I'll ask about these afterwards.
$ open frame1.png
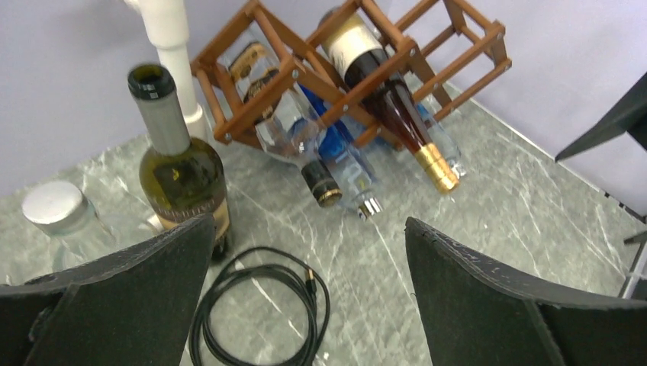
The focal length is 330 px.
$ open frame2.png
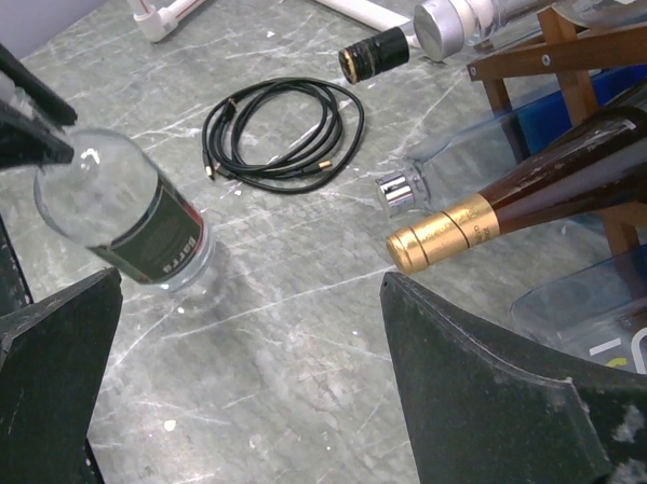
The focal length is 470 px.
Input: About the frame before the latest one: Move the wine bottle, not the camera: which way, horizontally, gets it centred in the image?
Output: right
